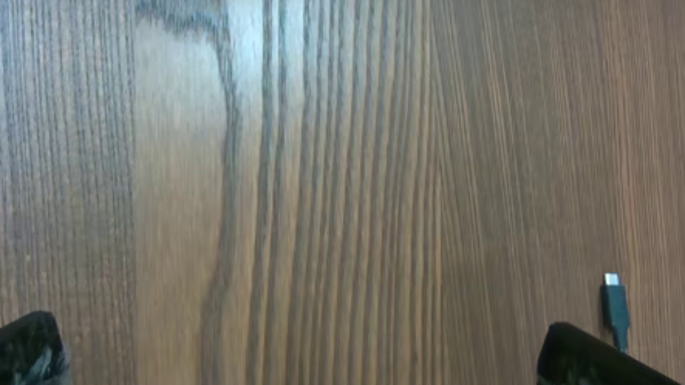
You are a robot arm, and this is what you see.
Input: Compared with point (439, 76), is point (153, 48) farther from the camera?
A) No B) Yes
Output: A) No
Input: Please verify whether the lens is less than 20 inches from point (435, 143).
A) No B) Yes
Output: B) Yes
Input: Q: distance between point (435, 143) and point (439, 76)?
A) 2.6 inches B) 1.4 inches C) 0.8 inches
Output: B) 1.4 inches
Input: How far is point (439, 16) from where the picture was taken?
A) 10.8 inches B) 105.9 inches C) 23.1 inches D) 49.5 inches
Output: A) 10.8 inches
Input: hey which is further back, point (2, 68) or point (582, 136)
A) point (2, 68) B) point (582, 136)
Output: B) point (582, 136)
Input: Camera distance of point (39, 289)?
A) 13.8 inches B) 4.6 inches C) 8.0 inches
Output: C) 8.0 inches
